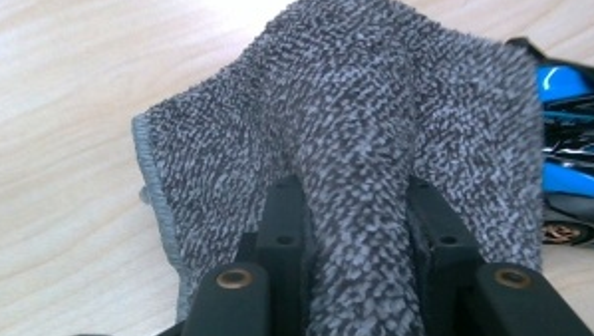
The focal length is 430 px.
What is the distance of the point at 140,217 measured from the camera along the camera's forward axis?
0.17 meters

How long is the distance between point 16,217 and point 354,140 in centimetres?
14.8

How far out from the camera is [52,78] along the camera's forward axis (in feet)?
0.65

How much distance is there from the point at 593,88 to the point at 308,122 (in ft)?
0.41

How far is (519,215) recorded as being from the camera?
9.8 centimetres

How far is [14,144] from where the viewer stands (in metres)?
0.18

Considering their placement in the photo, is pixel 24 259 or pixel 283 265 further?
pixel 24 259

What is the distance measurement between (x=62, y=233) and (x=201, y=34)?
10.7cm

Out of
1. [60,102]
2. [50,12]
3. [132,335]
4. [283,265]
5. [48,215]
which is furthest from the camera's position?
[50,12]

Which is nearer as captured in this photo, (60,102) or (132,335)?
(132,335)

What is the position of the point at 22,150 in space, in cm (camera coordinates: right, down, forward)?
(-11.4, -0.7, 18.1)

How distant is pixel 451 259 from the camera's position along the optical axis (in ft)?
0.22

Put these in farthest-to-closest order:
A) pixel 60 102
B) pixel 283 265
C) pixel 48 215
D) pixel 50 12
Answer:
pixel 50 12 > pixel 60 102 > pixel 48 215 > pixel 283 265

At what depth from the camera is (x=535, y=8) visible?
0.21 metres

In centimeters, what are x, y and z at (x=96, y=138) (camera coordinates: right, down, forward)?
(-8.4, -1.2, 18.3)

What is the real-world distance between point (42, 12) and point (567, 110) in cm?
23.8

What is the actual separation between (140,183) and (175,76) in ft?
0.18

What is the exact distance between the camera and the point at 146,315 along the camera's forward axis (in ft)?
0.49

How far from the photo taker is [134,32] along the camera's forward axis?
8.25 inches

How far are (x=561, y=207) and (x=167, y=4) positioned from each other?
7.63 inches

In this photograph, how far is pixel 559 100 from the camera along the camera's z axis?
0.501ft

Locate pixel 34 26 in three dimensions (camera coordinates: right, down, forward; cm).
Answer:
(-12.7, -6.8, 21.3)
